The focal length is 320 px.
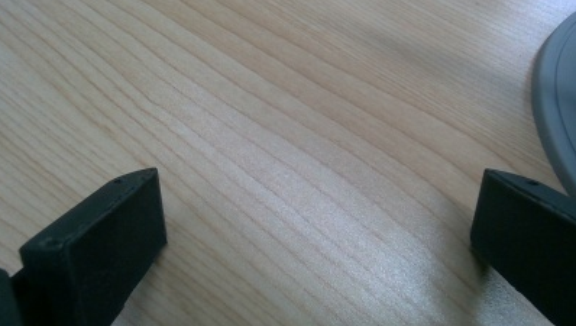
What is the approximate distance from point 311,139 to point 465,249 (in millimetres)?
59

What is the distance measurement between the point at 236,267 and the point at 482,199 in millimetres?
69

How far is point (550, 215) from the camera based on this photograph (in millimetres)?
62

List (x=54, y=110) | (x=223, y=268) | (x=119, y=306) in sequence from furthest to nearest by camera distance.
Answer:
(x=54, y=110)
(x=223, y=268)
(x=119, y=306)

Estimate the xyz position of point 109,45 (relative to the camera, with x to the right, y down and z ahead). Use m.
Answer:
(-0.076, -0.050, 0.132)

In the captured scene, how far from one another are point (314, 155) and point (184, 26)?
0.084m

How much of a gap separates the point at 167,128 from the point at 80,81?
1.75 inches

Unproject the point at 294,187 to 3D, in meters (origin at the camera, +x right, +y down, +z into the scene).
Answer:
(0.002, 0.008, 0.103)

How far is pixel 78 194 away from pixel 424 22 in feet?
0.496

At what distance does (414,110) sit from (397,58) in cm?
2.6

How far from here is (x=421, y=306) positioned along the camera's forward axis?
0.087 metres

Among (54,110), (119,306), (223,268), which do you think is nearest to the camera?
(119,306)

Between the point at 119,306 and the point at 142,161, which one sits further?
the point at 142,161

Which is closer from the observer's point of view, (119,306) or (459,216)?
(119,306)

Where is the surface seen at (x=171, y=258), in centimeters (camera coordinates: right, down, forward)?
(-3.5, 2.8, 9.3)

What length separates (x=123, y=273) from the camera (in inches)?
2.62

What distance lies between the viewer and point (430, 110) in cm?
11.6

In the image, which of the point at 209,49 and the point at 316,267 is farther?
the point at 209,49

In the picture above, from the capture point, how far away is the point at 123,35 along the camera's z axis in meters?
0.135

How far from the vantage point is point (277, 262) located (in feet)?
0.304

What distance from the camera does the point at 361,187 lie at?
0.337 feet

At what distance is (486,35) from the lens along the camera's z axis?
0.436ft

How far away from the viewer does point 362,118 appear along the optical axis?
0.376 feet
